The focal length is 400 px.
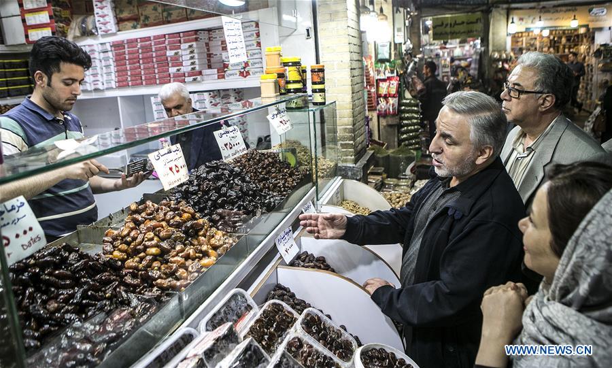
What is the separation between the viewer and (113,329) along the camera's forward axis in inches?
54.2

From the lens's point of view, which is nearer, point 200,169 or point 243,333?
point 243,333

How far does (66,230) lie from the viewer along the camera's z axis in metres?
2.77

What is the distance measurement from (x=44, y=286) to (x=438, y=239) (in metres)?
1.73

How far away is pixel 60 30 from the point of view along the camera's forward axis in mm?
5859

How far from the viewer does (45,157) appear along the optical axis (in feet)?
4.25

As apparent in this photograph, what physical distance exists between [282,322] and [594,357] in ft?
4.49

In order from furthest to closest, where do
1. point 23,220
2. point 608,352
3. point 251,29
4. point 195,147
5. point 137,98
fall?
point 137,98 → point 251,29 → point 195,147 → point 23,220 → point 608,352

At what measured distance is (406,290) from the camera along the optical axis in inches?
80.7

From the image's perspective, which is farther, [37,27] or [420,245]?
[37,27]

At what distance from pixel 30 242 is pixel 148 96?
5.66 metres

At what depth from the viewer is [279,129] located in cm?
308

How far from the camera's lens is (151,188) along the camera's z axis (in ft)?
18.9

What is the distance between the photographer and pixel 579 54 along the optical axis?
597 inches

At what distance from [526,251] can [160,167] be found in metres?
1.47

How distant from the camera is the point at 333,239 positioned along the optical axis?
9.38 feet

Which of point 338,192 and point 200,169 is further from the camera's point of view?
point 338,192

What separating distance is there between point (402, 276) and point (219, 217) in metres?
1.16

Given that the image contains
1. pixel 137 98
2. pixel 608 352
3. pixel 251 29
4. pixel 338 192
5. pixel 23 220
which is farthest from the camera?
pixel 137 98

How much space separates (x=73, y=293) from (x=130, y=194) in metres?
4.87

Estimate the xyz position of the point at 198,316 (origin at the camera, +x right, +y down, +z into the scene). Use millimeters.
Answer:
(-466, 576, 1742)

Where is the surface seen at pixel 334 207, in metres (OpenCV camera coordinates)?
(0.25, 0.21, 3.59)

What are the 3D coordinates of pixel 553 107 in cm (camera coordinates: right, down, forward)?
(170, -52, 275)
